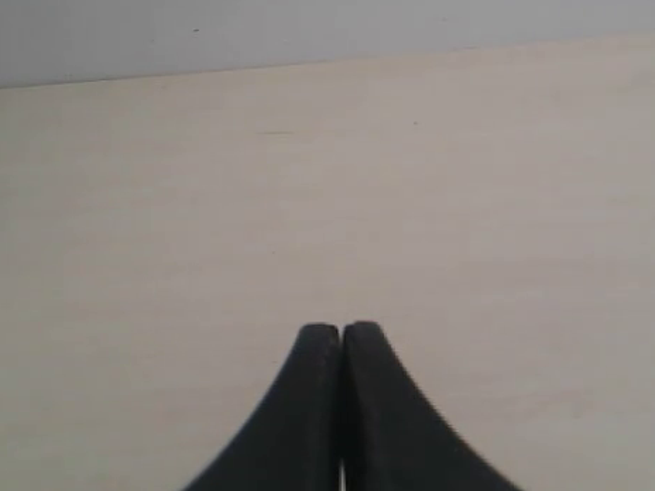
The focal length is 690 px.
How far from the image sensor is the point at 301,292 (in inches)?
16.43

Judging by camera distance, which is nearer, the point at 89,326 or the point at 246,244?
the point at 89,326

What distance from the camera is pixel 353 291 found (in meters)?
0.414

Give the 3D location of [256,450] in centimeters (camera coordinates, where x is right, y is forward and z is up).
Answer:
(-0.8, 8.0, -2.3)

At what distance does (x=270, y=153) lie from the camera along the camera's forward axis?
55.3cm

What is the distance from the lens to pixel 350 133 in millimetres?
569

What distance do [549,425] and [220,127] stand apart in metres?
0.376

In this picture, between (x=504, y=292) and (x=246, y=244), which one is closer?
(x=504, y=292)

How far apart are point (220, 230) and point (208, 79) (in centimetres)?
25.9

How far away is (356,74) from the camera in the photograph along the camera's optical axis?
66.3 centimetres

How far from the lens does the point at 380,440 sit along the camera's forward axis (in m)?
0.083

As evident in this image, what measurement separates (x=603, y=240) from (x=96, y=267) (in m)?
0.321

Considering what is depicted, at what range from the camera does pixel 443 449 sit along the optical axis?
0.267 ft

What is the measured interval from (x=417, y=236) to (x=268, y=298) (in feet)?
0.347

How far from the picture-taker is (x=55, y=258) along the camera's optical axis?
1.527 ft

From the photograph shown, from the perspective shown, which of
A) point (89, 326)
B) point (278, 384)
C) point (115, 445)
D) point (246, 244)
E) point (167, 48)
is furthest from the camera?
point (167, 48)

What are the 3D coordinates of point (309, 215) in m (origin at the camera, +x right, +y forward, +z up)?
(-0.012, 0.479, 0.021)

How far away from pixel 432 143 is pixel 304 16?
211 millimetres

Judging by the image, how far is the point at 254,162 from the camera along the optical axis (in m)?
0.543

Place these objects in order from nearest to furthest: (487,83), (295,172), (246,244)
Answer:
(246,244)
(295,172)
(487,83)

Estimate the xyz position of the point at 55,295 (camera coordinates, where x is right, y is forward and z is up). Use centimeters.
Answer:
(-16.7, 43.5, -3.0)

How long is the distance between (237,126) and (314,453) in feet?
1.757

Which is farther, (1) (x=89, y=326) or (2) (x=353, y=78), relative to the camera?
(2) (x=353, y=78)
